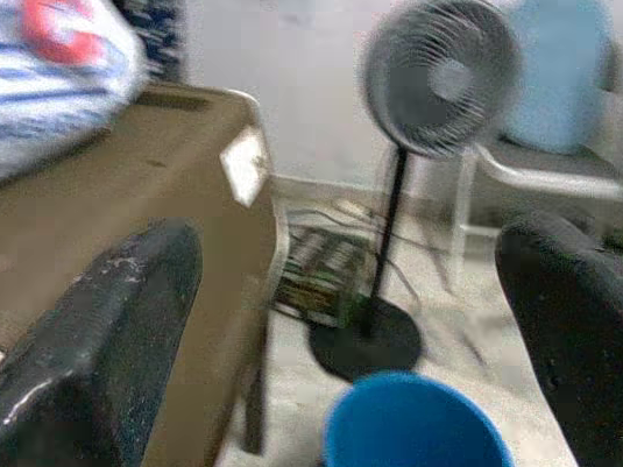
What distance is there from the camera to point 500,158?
1243 mm

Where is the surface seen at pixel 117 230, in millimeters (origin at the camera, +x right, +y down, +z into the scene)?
(-115, -2, 283)

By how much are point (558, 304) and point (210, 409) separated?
343 mm

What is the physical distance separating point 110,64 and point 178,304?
35.8 centimetres

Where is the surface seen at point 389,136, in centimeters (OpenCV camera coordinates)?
(12.6, -15.7, 76.9)

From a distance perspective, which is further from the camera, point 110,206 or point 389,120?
point 389,120

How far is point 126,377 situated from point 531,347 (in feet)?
0.230

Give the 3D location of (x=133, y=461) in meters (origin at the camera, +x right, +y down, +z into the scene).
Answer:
(-0.027, 0.034, 0.073)

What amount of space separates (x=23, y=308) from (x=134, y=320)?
0.187 metres

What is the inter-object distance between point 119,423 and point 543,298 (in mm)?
71

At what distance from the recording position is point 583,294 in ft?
0.235

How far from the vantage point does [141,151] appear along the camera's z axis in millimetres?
366

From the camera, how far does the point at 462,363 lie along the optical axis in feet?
3.688

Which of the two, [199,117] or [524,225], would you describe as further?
[199,117]

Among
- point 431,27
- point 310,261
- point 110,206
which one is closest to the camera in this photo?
point 110,206

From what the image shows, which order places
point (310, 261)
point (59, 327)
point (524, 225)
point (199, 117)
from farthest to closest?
point (310, 261) > point (199, 117) > point (524, 225) > point (59, 327)

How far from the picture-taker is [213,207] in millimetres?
394

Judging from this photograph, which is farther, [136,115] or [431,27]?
[431,27]

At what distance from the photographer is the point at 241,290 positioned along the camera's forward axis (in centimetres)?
44.1

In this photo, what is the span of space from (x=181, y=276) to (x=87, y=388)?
0.034 m

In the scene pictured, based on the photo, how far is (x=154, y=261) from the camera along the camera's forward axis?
0.076 m

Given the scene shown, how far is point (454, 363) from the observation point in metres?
1.122

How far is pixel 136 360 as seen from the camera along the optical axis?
70 millimetres
